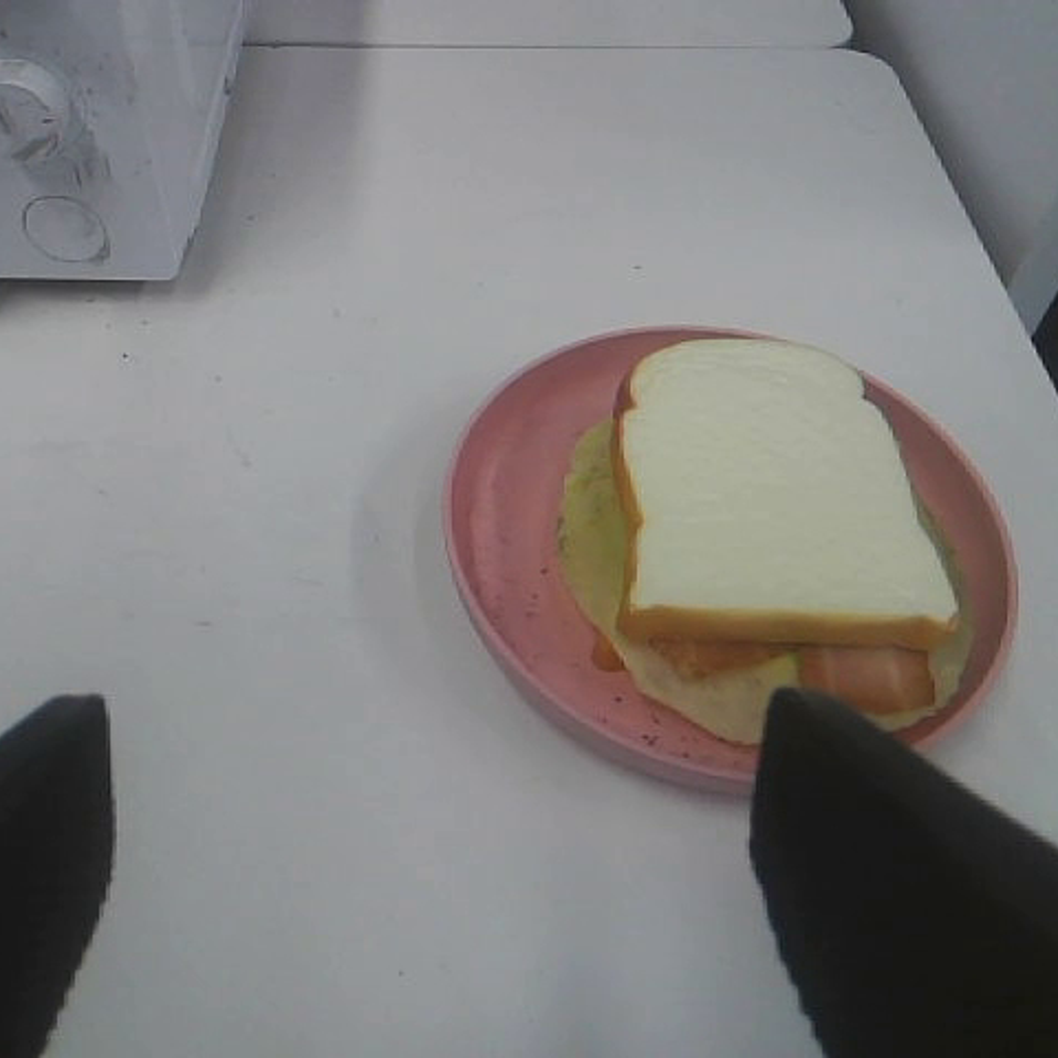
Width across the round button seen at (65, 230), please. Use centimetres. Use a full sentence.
The physical width of the round button seen at (65, 230) comes out to 3.5 centimetres.
